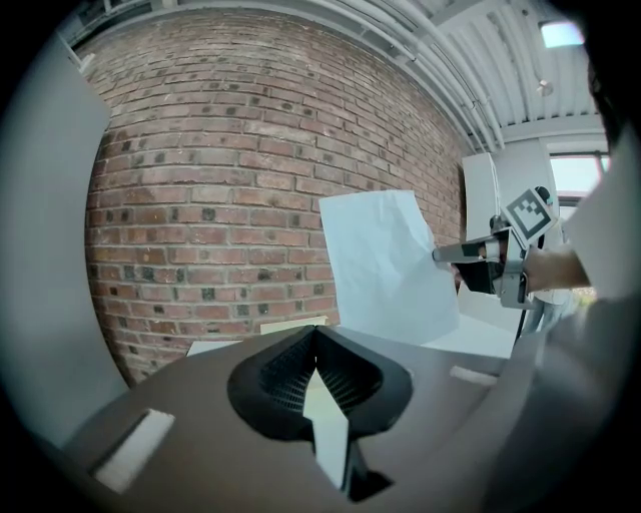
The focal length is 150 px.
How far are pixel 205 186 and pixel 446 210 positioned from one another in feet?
4.486

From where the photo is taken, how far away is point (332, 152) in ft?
1.612

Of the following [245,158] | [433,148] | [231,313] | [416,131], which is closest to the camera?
[245,158]

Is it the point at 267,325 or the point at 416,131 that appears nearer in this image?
the point at 267,325

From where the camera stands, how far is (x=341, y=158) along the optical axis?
0.508 metres

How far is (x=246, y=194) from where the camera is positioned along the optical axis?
402 millimetres

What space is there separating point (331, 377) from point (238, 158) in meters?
0.533

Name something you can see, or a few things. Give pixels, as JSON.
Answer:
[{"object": "sheet", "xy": [386, 266]}]

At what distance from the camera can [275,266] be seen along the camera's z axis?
0.465 metres

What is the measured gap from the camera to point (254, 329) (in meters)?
0.458

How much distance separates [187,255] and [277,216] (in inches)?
11.56

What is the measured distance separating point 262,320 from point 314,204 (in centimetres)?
42.5

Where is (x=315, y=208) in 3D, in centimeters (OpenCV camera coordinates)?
(-0.8, -15.5, 49.4)

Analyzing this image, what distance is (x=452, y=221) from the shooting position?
94.5 cm

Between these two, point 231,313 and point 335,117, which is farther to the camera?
point 335,117

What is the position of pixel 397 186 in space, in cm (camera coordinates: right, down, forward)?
(37.8, -32.7, 64.1)

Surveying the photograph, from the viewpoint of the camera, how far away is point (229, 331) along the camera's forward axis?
0.424m

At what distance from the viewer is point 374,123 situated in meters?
0.553
